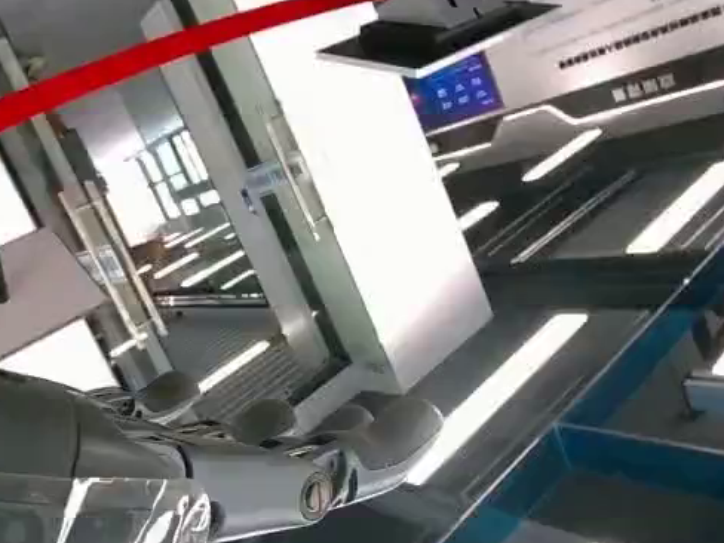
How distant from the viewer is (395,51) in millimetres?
1334

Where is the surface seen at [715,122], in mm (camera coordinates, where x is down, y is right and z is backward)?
(-1273, 2976, -5826)

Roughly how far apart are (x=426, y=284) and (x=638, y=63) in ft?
12.748

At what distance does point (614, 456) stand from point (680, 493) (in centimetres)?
22.2

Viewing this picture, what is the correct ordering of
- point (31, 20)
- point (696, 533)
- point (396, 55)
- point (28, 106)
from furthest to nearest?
point (31, 20) → point (696, 533) → point (396, 55) → point (28, 106)

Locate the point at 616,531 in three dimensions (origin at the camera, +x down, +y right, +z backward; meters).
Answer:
(0.874, 0.842, -2.279)

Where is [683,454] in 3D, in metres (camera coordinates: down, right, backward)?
(0.606, 1.048, -2.268)

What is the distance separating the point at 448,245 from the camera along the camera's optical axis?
12.203ft

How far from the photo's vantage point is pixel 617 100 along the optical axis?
6.434 metres

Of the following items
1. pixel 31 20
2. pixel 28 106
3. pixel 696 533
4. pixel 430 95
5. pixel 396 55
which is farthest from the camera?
pixel 430 95

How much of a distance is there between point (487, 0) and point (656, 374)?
81.59 inches

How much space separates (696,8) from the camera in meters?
5.724

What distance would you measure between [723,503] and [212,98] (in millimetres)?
3016

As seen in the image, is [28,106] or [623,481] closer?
[28,106]

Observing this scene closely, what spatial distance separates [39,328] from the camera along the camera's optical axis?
1.010 metres

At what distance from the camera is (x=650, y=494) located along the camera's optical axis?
2.372 meters

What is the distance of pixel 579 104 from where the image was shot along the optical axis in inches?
263.01

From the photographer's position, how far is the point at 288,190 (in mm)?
3493

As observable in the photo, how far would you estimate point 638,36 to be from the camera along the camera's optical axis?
240.01 inches

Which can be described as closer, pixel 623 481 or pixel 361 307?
pixel 623 481

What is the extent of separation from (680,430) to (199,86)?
9.608ft

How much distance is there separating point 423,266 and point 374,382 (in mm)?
727

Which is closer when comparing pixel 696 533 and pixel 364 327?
pixel 696 533
